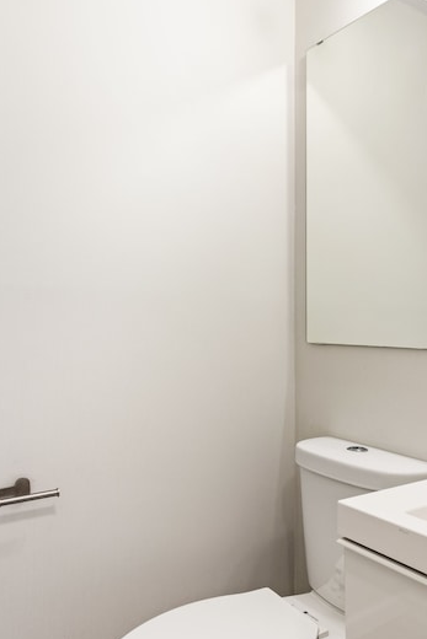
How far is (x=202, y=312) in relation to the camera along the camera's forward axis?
1.71 metres

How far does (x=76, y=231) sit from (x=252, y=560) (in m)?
1.10

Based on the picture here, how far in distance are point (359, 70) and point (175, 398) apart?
107 centimetres

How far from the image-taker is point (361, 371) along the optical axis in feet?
5.37

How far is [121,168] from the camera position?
158 cm

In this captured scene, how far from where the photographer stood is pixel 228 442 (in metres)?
1.76

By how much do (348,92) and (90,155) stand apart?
769 mm

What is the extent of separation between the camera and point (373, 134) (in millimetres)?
1637

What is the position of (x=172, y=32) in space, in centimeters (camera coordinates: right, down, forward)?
(-11, -79, 166)

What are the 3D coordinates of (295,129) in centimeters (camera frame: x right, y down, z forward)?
(27, -62, 191)

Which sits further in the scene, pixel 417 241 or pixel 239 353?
pixel 239 353

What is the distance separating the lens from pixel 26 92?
4.78 feet

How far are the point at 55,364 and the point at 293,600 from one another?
838mm

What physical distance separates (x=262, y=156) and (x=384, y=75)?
43 centimetres

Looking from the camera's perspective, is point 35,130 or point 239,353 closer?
point 35,130

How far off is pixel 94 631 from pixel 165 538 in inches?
10.8

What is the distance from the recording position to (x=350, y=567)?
3.35 feet

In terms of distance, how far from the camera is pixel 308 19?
1.86 metres

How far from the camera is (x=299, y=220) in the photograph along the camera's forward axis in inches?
74.6

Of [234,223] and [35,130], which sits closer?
[35,130]

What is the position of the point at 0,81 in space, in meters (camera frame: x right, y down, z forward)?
(-0.48, -0.55, 1.43)
